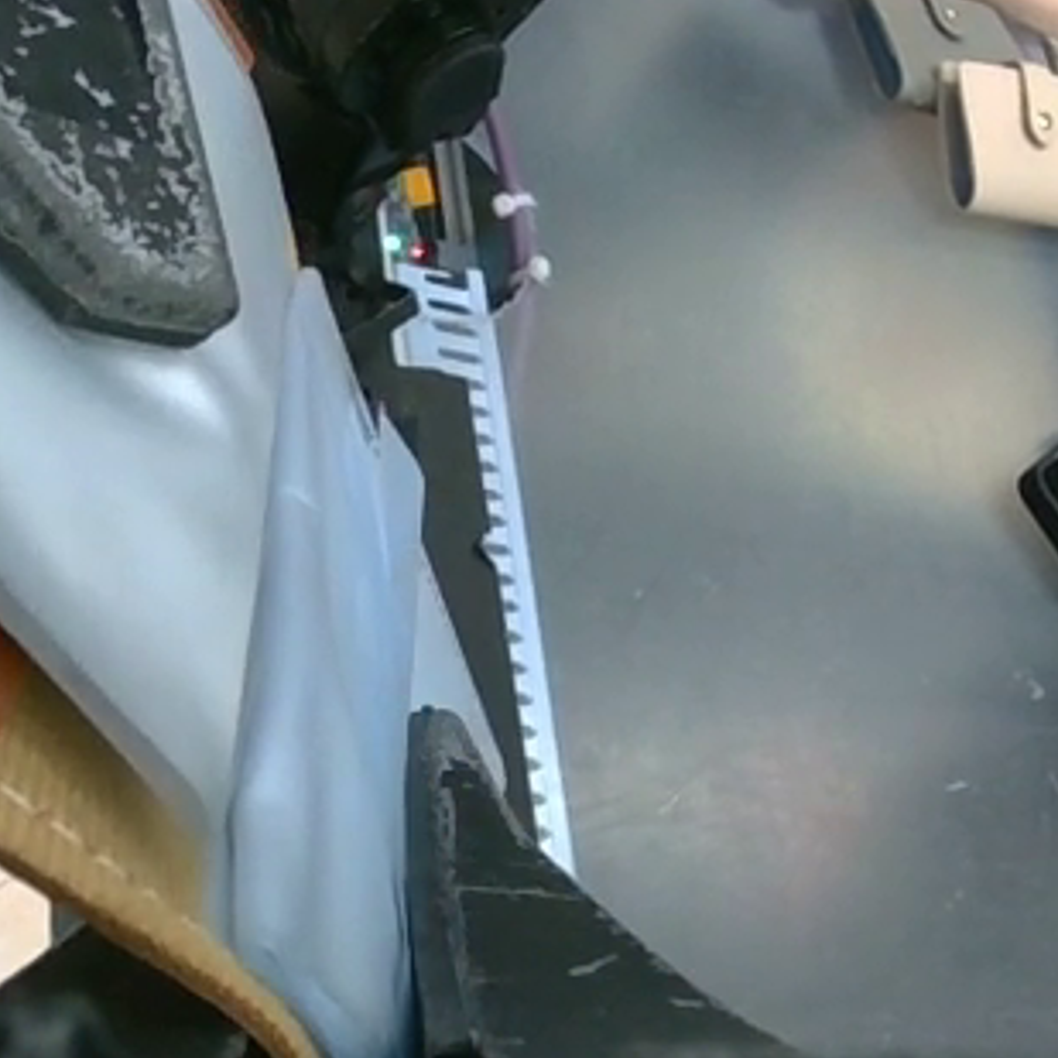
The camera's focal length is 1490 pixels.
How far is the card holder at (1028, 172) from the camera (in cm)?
76.9
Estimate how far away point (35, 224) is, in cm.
9.0
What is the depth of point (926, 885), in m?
0.537
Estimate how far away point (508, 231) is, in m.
0.571
